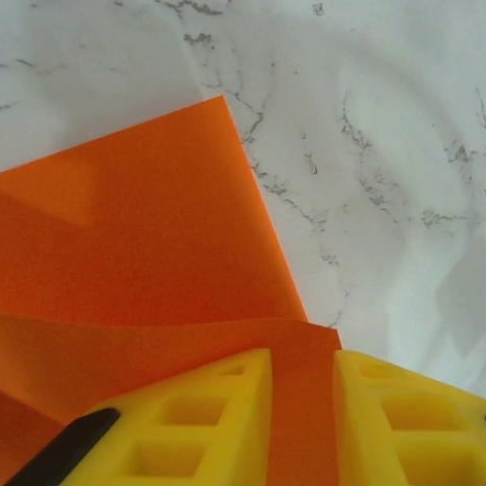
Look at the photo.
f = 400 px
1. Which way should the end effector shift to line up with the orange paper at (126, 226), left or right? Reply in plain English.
To line up with the orange paper at (126, 226), the gripper must shift left.
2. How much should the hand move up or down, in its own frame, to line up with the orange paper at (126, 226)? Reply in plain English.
The up/down move of the end effector in its own frame that lines it up with the orange paper at (126, 226) is 3.5 cm up.
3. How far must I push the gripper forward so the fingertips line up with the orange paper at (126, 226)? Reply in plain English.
In the pointing direction, the distance still to close between the jaws and the orange paper at (126, 226) is 0.7 cm.
